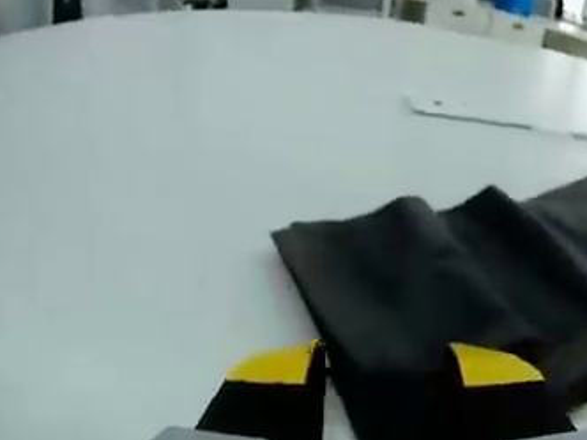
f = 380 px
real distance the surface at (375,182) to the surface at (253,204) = 7.7 cm
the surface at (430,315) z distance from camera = 13.5 cm
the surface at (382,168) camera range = 24.4 cm
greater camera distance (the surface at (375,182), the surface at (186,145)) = The surface at (186,145)
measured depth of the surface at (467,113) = 32.6 cm
